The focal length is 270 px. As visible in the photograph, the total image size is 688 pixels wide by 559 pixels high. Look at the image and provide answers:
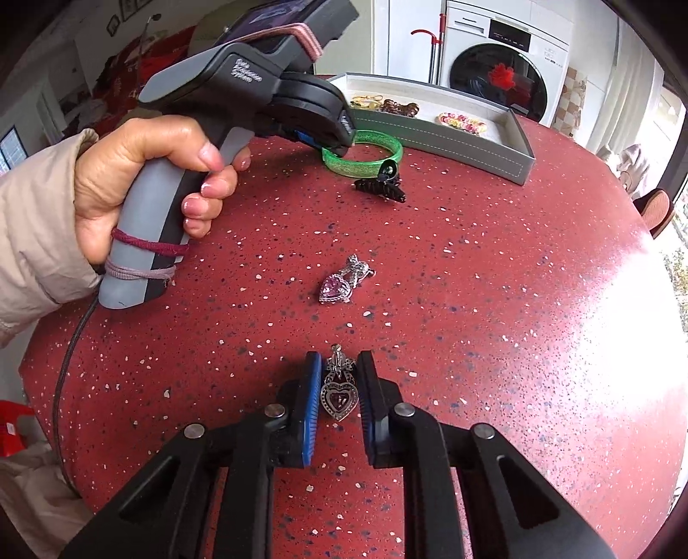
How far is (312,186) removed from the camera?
21.1 cm

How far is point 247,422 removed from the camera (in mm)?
69

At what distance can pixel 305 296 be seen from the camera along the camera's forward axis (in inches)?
6.10

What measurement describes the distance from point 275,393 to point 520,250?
198mm

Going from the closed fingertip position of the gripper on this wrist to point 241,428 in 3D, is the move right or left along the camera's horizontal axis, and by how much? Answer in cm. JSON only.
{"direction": "left", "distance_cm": 2.9}

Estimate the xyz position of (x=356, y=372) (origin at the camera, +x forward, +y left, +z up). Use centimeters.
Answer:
(11.0, -0.9, -3.4)

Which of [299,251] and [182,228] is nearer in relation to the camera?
[182,228]

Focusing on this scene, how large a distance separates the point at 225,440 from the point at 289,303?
0.10 meters

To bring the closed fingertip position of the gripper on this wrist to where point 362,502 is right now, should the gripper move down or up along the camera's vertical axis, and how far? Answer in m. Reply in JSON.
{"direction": "down", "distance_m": 0.062}

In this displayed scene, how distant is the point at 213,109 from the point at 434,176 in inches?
7.63

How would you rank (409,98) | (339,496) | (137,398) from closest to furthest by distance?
(339,496), (137,398), (409,98)

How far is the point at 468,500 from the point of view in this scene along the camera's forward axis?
0.05 m

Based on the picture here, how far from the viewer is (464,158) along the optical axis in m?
0.22

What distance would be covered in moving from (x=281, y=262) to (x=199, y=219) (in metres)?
0.06

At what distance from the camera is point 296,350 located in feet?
0.45

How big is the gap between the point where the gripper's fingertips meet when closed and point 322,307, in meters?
0.04

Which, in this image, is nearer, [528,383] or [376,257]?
[528,383]

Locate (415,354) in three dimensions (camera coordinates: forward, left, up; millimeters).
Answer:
(133, -42, -32)

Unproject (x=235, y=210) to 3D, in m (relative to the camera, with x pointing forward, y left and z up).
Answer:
(0.200, 0.084, 0.069)

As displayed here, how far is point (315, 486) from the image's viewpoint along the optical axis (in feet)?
0.33

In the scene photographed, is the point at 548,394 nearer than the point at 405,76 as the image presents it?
Yes

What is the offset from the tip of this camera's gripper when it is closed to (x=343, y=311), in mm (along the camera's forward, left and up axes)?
(20, -3, 27)

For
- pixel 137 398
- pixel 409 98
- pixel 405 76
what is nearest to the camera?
pixel 137 398

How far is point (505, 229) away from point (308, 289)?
163mm

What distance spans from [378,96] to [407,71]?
1024mm

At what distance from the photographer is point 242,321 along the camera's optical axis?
148mm

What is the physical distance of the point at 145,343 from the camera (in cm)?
14.1
